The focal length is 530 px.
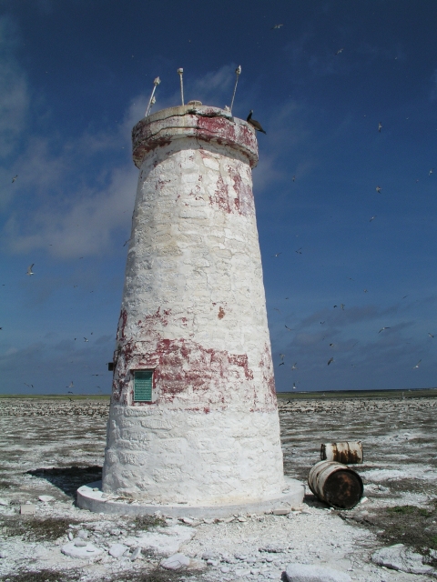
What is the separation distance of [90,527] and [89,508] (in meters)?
0.93

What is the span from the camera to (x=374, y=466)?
1323 cm

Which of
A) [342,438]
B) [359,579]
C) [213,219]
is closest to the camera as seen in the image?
[359,579]

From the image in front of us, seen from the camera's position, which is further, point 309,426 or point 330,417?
point 330,417

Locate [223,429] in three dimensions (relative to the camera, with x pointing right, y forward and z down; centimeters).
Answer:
(8, 828, 216)

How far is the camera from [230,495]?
26.6 ft

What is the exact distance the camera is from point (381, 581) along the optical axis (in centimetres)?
587

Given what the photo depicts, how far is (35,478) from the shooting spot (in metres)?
11.7

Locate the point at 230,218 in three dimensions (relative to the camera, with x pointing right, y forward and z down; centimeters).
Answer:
(21, 926, -126)

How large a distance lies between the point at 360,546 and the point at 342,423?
21471mm

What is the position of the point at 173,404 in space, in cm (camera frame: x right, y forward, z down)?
(-70, 832, 177)

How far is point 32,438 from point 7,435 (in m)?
1.80

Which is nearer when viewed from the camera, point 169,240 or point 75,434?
point 169,240

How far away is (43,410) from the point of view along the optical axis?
45.4m

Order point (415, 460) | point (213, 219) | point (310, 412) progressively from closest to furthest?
point (213, 219) → point (415, 460) → point (310, 412)

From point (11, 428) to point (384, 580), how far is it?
22661 millimetres

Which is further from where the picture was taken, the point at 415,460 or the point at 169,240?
the point at 415,460

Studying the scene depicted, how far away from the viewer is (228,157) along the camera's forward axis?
9.54m

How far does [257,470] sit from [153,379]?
2.19m

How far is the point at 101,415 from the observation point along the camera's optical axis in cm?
3738

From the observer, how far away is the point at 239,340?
8.80 m

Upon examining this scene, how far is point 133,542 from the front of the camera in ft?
22.7

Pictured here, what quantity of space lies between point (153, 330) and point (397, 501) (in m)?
5.39
